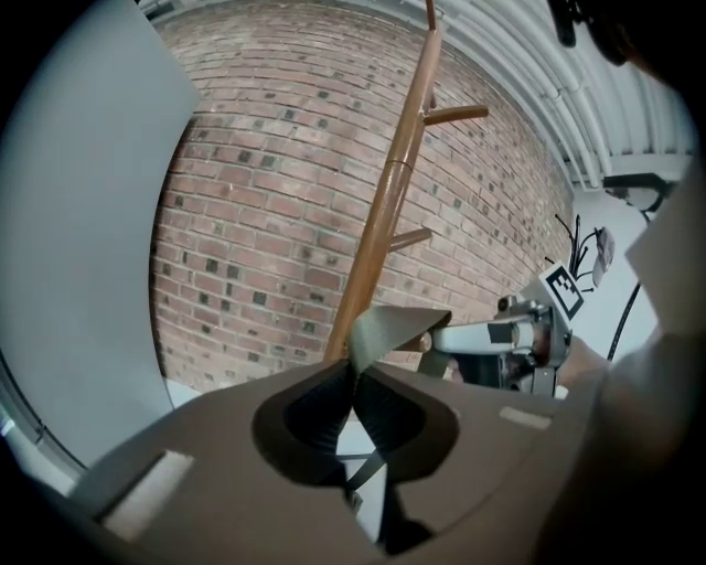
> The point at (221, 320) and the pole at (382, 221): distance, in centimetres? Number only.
59
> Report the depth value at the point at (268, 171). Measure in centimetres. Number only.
40
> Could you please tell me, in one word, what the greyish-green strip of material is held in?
Gripper
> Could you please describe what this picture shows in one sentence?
A wide-angle view past a gripper's dark fingertips shows them holding a greyish-green strip of material beside a wooden coat stand, with a brick wall behind and another robotic gripper to the right.
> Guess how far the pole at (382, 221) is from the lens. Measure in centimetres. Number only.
16
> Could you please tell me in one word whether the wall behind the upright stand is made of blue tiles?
Brick
